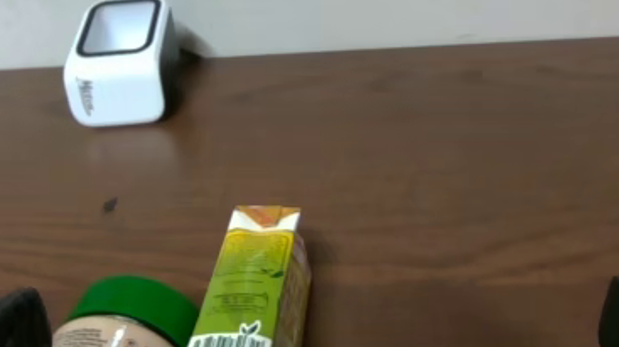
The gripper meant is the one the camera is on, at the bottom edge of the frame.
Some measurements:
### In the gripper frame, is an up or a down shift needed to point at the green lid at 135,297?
In the tool frame, pointing straight at the green lid at 135,297 requires the gripper to move down.

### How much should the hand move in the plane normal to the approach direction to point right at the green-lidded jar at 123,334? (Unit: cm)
You'd move 7.9 centimeters to the left and 9.7 centimeters down.

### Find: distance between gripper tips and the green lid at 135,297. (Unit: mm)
Looks like 168 millimeters.

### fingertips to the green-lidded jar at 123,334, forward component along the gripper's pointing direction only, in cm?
Around 9.7 centimeters to go.

